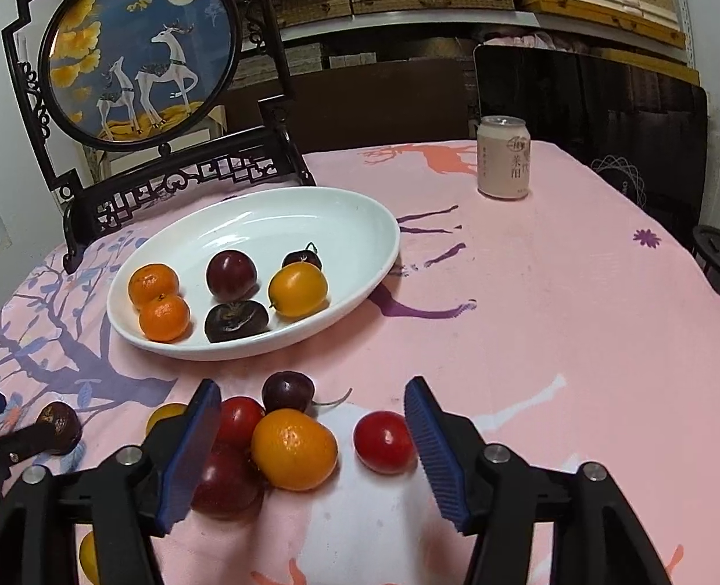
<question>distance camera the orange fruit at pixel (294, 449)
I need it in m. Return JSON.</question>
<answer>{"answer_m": 0.139}</answer>
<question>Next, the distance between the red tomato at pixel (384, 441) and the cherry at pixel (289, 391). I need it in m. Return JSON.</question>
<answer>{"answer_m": 0.055}</answer>
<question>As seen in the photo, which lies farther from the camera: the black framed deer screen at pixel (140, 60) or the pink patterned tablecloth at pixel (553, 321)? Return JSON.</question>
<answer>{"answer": "black framed deer screen"}</answer>
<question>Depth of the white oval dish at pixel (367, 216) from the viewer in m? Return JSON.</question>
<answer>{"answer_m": 0.330}</answer>
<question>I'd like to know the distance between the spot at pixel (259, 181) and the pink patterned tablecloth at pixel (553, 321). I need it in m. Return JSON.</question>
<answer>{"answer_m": 0.448}</answer>
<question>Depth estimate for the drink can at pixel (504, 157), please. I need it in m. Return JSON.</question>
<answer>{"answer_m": 0.351}</answer>
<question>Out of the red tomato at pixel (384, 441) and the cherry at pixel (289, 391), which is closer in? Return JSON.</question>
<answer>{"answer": "red tomato"}</answer>
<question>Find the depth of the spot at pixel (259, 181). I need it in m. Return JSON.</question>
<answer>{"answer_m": 0.510}</answer>
